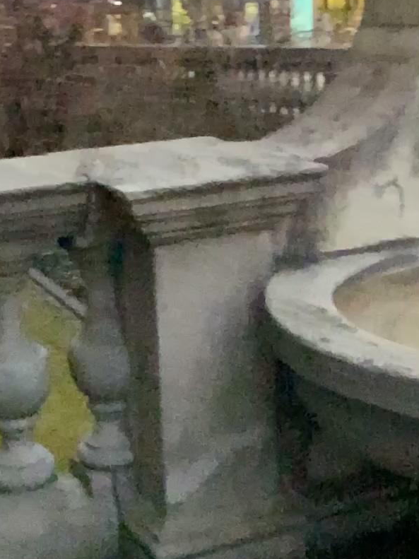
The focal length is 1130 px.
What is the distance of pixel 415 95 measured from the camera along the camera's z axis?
293cm

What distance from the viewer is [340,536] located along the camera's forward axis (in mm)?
2984

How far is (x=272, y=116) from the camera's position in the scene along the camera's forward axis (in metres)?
2.98

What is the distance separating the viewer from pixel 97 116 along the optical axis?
298 cm

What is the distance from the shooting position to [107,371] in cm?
291

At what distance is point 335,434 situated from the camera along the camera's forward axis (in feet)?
7.90

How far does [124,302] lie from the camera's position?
2841 millimetres

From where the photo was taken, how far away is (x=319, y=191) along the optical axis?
2.79 m
